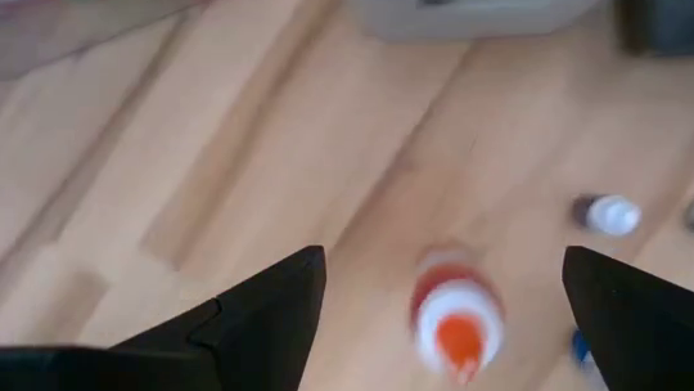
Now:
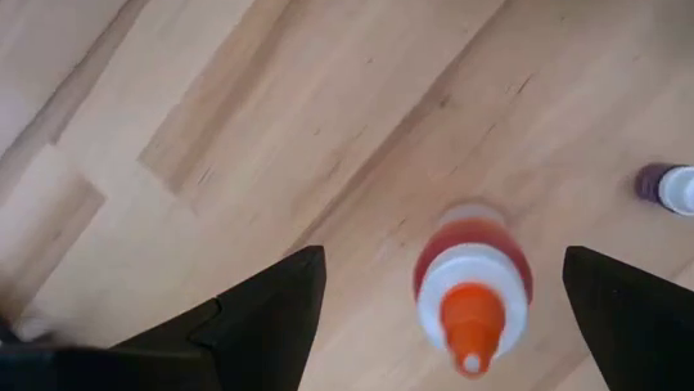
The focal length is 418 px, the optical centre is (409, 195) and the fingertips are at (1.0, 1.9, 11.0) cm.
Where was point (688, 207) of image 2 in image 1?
[613, 228]
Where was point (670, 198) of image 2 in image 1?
[598, 223]
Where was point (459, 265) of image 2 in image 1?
[448, 298]
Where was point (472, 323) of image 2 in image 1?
[461, 345]
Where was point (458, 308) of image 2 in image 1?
[450, 333]
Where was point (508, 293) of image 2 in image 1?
[487, 318]
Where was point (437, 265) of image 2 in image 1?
[429, 301]
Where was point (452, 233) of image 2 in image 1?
[438, 272]
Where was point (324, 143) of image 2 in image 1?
[309, 212]
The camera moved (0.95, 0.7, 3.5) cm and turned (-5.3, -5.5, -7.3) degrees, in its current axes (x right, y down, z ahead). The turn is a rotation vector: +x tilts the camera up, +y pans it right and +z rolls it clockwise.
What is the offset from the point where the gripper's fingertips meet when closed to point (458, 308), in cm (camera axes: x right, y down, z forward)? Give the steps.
Match in image 1: (450, 333)
Lens distortion: small
With the camera's turn undone = (450, 333) rotated by (5.3, 5.5, 7.3) degrees = (474, 299)
Parallax in x = 474 - 458 = 16 px
Pixels from centre = 474 - 409 = 65 px
Depth = (focal length * move right - pixels from centre * move ahead) / parallax = (418 * 0.95 - 65 * 3.5) / 16 = (397.1 - 227.5) / 16 = 169.6 / 16 = 10.6 cm
Right of the camera = (x - centre x) * depth / focal length = (458 - 409) * 10.6 / 418 = 1.2 cm
Down from the camera = (y - centre y) * depth / focal length = (308 - 195) * 10.6 / 418 = 2.9 cm
Offset = (right, down, depth) - fingertips = (1.2, 2.9, 10.6) - (1.0, 1.9, 11.0) = (0.2, 1.0, -0.4) cm
Between the fingers? yes
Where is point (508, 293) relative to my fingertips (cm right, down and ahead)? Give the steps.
Match in image 1: (487, 318)
Lens distortion: small
With the camera's turn undone = (487, 318) rotated by (5.3, 5.5, 7.3) degrees = (513, 290)
Parallax in x = 513 - 508 = 5 px, too small to triangulate
Depth by eye ≈ 10.4 cm
Right of the camera = (x - centre x) * depth / focal length = (508 - 409) * 10.4 / 418 = 2.5 cm
Down from the camera = (y - centre y) * depth / focal length = (293 - 195) * 10.4 / 418 = 2.4 cm
Offset = (right, down, depth) - fingertips = (2.5, 2.4, 10.4) - (1.0, 1.9, 11.0) = (1.5, 0.5, -0.6) cm
Between the fingers? yes
